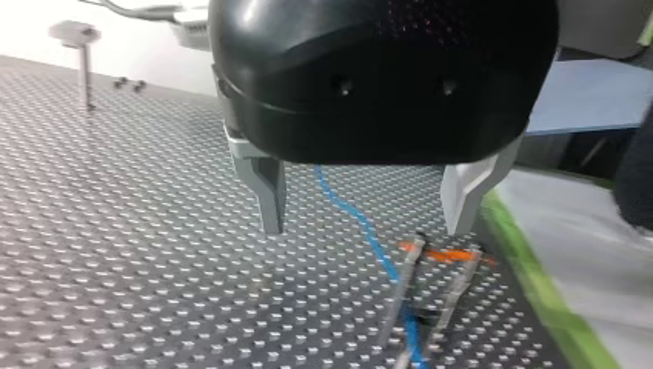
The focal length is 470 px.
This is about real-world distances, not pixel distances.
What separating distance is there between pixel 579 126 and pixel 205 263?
2.147 ft

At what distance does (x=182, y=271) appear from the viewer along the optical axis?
0.399 meters

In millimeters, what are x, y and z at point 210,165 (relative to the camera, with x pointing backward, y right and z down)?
(-579, -151, -42)

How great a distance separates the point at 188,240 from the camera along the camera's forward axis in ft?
1.429

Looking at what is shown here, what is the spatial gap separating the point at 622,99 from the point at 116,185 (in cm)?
91.0

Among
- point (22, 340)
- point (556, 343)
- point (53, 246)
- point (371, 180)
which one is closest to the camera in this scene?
point (22, 340)

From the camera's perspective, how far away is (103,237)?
0.413m

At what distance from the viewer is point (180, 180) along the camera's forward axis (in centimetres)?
53.1

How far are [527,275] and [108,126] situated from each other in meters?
0.544

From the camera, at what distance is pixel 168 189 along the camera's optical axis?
0.507 meters

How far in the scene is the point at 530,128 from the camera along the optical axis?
77.6 centimetres

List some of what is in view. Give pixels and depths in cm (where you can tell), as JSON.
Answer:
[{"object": "orange-tipped clip", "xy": [442, 255]}, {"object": "green tape", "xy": [530, 294], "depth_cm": 47.9}]

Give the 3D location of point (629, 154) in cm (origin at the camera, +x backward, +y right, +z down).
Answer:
(-78.8, 49.9, -7.5)

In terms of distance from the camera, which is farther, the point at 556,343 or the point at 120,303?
the point at 556,343

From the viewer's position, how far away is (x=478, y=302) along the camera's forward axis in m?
0.447

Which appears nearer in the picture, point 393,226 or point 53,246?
point 53,246

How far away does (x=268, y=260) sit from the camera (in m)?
0.435

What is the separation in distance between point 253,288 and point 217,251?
0.058 meters
